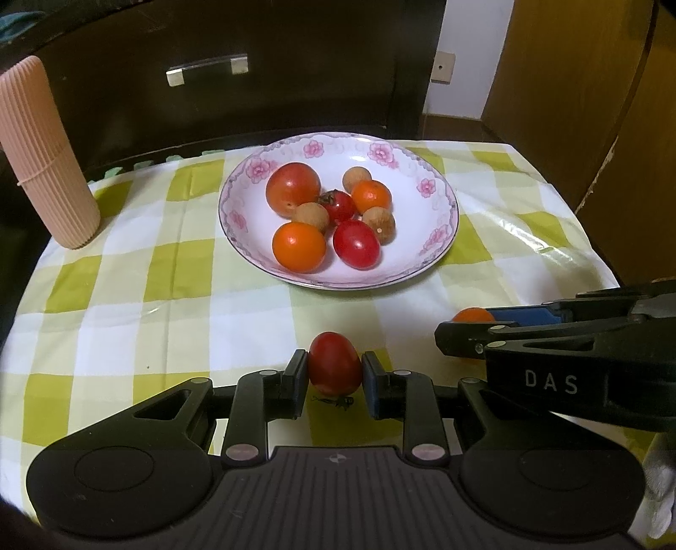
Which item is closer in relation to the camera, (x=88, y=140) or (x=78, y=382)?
(x=78, y=382)

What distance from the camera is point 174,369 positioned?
17.9 cm

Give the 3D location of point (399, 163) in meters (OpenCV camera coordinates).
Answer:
(0.058, -0.116, 0.276)

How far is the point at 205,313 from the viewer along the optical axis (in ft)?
0.673

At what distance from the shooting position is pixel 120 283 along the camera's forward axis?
0.212 meters

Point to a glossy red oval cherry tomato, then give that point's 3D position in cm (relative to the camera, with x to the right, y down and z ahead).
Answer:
(334, 362), at (-0.1, 3.5, 14.2)

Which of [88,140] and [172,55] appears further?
[88,140]

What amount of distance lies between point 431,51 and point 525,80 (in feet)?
1.781

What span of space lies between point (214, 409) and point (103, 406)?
0.443ft

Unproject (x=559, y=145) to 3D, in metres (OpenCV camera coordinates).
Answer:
(0.537, -0.341, 0.569)

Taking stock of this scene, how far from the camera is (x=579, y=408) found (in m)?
0.066

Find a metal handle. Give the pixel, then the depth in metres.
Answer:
(206,70), 0.260 metres

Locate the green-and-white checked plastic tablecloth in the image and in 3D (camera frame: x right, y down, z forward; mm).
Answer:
(140, 296), at (-149, 7, 207)

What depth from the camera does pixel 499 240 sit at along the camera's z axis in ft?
0.842

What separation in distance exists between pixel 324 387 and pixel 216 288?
11.9 cm

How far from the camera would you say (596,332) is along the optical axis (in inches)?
3.26

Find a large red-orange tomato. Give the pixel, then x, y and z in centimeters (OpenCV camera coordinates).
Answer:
[293, 187], at (-3.2, -7.3, 22.4)

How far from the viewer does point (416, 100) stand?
14.40 inches

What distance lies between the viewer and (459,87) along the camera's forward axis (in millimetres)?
734

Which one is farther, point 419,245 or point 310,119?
point 310,119

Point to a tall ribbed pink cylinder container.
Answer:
(42, 161)

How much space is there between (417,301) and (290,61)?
0.298m
